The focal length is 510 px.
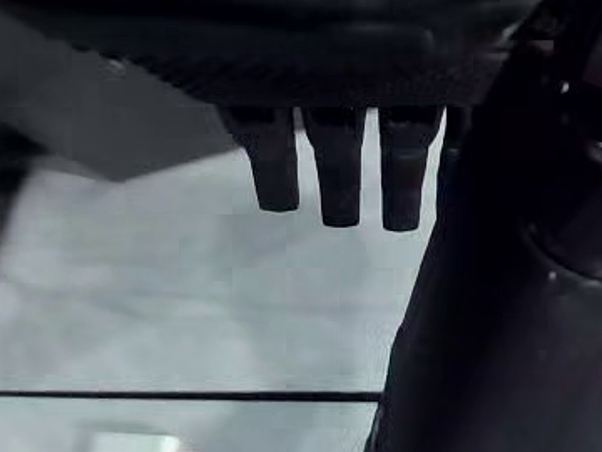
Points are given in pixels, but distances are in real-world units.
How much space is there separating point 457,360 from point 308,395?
29.9 cm

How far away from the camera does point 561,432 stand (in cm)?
5.8

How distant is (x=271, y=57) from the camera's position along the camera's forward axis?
0.067m

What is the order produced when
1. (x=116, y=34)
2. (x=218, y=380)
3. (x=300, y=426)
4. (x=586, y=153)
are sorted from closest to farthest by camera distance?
(x=586, y=153) < (x=116, y=34) < (x=300, y=426) < (x=218, y=380)

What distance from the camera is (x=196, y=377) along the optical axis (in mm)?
429

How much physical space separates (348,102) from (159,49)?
0.100 ft

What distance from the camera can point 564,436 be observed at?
5.8 centimetres

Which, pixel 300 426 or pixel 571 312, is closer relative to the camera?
pixel 571 312

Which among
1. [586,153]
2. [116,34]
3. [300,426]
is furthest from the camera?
[300,426]

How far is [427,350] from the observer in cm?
6.6

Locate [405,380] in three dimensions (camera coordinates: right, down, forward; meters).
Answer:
(0.015, 0.023, 0.072)

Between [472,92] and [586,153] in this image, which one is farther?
[472,92]

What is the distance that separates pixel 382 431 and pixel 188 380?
0.378 meters

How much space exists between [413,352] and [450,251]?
18mm

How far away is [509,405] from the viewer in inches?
2.27

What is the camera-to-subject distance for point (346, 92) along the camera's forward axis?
81 mm

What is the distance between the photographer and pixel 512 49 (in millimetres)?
55

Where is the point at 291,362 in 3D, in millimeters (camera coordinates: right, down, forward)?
(-6, 98, 366)

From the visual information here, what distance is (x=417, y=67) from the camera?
0.066 metres

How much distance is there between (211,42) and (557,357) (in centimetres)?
5.4

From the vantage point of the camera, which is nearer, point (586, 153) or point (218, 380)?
point (586, 153)

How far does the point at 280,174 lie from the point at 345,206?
0.093ft

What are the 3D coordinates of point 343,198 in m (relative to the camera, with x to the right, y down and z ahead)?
(0.014, -0.009, 0.171)
